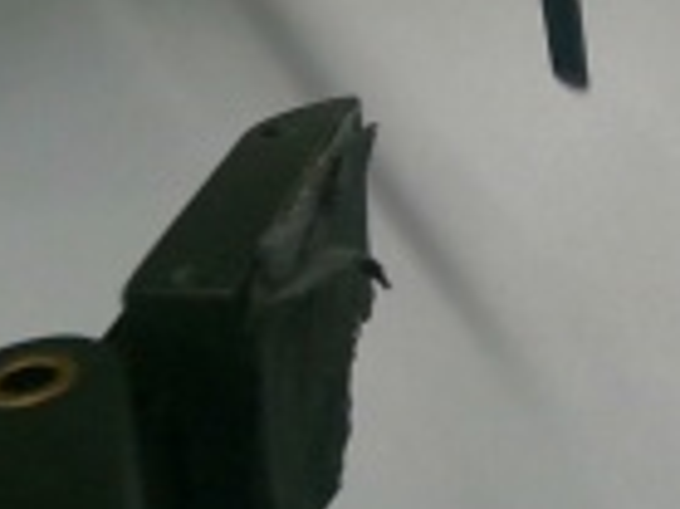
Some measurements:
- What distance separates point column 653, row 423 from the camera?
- about 20 centimetres
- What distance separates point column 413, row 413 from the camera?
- about 22 centimetres
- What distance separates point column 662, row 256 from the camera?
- about 22 centimetres
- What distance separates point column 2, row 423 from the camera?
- about 7 centimetres
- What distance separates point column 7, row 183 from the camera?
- about 28 centimetres
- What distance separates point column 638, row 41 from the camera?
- about 25 centimetres
